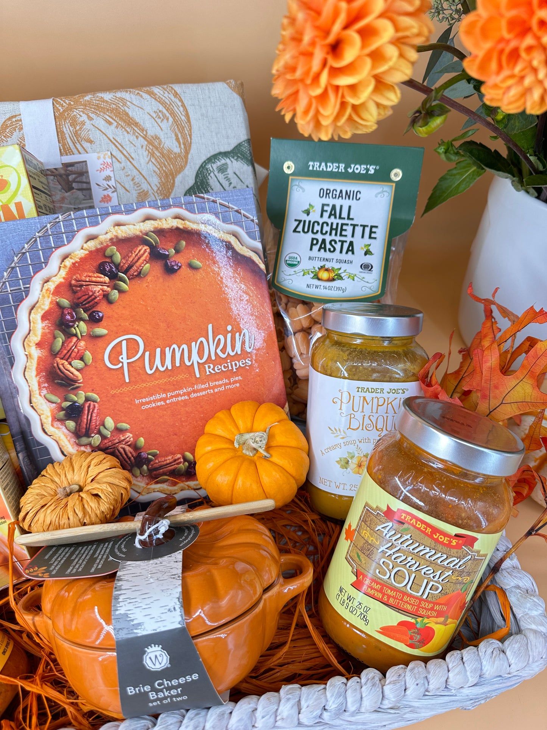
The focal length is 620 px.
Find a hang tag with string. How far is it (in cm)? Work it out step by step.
Pixel: (155, 626)
Endpoints: (158, 500), (164, 710)
Size in pixels = sqrt((164 - 158)**2 + (710 - 500)**2) = 210 px
Actual size ~ 10.7 cm
Distance = focal length * actual size / size in pixels = 620 * 10.7 / 210 = 31.6 cm
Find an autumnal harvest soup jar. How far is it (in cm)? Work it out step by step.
Pixel: (419, 533)
Endpoints: (365, 662), (472, 412)
Size in pixels = sqrt((472 - 365)**2 + (662 - 412)**2) = 272 px
Actual size ~ 14.9 cm
Distance = focal length * actual size / size in pixels = 620 * 14.9 / 272 = 34.0 cm
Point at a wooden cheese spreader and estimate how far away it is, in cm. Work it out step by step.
Pixel: (136, 526)
Endpoints: (15, 541), (273, 504)
Size in pixels = sqrt((273 - 15)**2 + (541 - 504)**2) = 261 px
Actual size ~ 15.4 cm
Distance = focal length * actual size / size in pixels = 620 * 15.4 / 261 = 36.6 cm
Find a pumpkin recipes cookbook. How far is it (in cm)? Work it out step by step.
Pixel: (149, 343)
Endpoints: (52, 455), (238, 240)
Size in pixels = sqrt((238 - 52)**2 + (455 - 240)**2) = 284 px
Actual size ~ 20.7 cm
Distance = focal length * actual size / size in pixels = 620 * 20.7 / 284 = 45.2 cm
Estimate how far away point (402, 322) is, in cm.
40.3
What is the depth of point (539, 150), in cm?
41.3
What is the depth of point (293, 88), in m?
0.293
